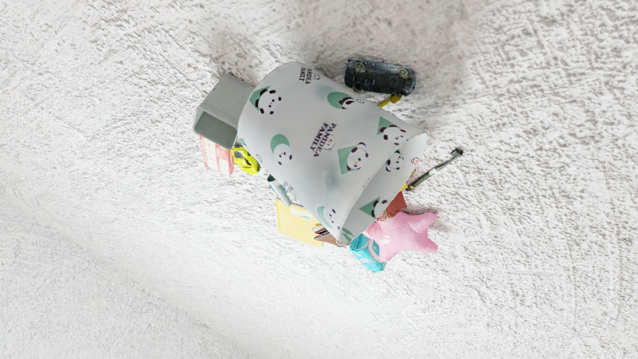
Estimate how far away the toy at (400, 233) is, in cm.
108.9
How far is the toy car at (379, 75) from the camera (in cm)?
76.0
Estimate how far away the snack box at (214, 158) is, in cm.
115.2
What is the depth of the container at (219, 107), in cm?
91.6
